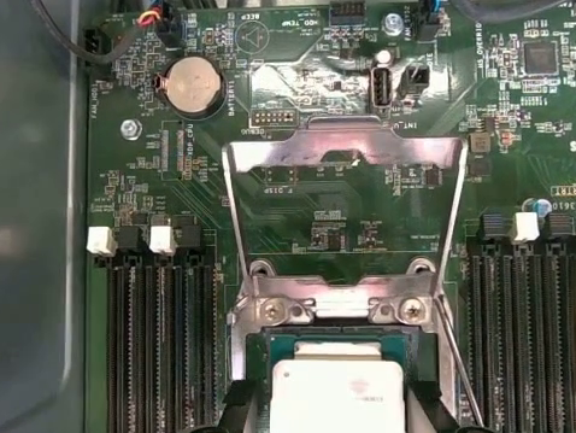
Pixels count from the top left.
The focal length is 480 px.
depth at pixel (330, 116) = 16.8 cm
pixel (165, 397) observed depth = 16.6 cm
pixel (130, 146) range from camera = 17.4 cm
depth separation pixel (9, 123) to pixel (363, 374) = 2.2 cm
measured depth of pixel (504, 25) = 16.6 cm
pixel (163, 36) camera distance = 16.5 cm
